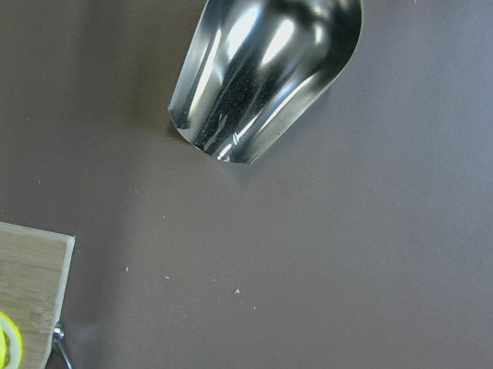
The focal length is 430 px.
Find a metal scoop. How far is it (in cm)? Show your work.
Pixel: (276, 36)
Edges: (206, 5), (343, 66)
Span in the image = √((343 − 206)² + (66 − 5)²) = 150 px
True span ≈ 9.6 cm
Depth = focal length × true span ÷ span in the image = 430 × 9.6 ÷ 150 = 27.5 cm
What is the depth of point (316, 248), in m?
0.319
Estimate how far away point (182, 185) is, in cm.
31.1
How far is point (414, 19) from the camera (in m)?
0.318
